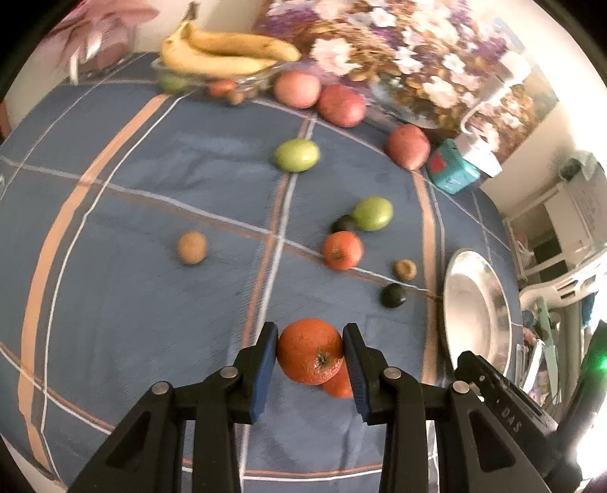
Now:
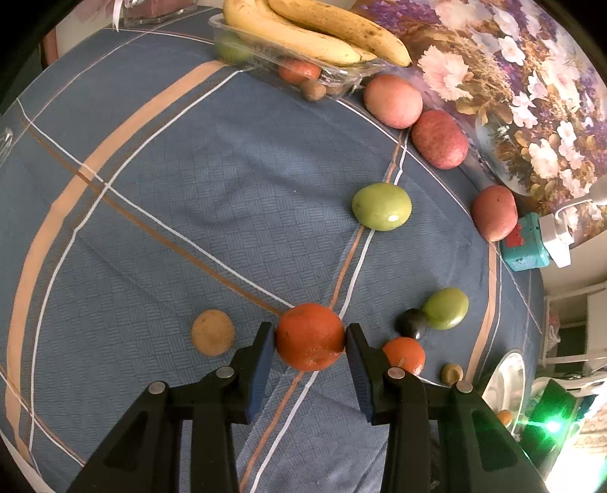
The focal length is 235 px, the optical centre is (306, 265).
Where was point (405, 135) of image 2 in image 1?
[313, 111]
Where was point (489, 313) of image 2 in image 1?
[429, 222]
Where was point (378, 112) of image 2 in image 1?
[286, 100]
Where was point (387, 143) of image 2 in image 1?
[297, 119]
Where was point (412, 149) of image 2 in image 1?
[320, 119]
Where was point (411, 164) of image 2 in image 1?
[320, 128]
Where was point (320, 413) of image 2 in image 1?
[289, 304]
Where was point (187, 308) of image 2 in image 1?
[174, 239]
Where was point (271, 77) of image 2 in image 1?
[204, 96]
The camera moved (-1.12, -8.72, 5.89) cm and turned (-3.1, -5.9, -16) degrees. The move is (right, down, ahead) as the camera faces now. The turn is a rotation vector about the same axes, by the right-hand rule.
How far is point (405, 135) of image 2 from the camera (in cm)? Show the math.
Match in image 1: (313, 111)
Lens distortion: too large to triangulate
Estimated depth ≈ 24.5 cm
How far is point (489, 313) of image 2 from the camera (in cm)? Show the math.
Match in image 1: (429, 222)
Lens distortion: too large to triangulate
Estimated depth ≈ 23.6 cm
